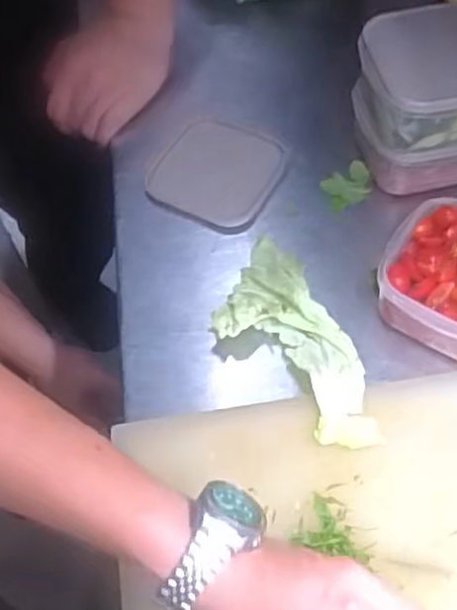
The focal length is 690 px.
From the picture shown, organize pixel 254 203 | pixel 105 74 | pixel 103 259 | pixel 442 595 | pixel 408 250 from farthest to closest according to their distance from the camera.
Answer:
pixel 103 259
pixel 105 74
pixel 254 203
pixel 408 250
pixel 442 595

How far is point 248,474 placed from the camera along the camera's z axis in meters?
0.472

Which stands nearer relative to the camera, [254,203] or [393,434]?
[393,434]

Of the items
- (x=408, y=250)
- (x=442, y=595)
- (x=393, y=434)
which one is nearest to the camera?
(x=442, y=595)

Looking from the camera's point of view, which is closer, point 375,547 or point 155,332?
point 375,547

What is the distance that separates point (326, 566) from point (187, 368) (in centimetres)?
22.7

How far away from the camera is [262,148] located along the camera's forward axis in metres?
0.670

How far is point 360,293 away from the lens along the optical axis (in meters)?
0.576

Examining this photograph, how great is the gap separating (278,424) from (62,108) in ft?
1.289

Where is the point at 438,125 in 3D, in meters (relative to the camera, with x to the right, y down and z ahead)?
(0.164, -0.139, 0.544)

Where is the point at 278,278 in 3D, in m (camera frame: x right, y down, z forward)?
(0.041, -0.020, 0.561)

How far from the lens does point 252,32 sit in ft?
2.593

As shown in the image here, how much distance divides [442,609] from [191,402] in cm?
23.4

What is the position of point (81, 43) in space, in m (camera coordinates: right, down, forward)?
(-0.139, -0.249, 0.695)

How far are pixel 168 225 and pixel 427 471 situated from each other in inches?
12.54

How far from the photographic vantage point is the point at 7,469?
365mm

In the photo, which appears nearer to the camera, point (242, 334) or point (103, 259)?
point (242, 334)

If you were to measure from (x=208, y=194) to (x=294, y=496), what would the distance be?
1.000ft

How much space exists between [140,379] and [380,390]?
0.187 m

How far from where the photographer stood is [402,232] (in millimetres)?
552

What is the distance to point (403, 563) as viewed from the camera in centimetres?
43.6

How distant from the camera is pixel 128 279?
2.004 feet

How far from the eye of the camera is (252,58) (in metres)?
0.768
